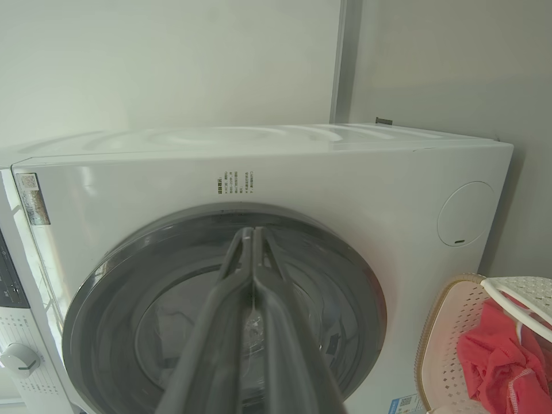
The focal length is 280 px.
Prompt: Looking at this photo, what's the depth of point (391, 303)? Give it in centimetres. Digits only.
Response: 48.7

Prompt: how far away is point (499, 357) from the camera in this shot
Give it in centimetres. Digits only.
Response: 37.8

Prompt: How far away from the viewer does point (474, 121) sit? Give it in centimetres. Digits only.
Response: 54.3

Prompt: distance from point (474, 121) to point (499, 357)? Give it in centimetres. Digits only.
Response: 40.7

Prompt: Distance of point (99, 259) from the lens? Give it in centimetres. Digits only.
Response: 37.2

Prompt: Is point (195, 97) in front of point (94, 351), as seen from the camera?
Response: No.

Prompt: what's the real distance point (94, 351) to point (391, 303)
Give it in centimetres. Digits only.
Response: 48.2

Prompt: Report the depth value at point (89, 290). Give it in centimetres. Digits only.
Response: 35.6

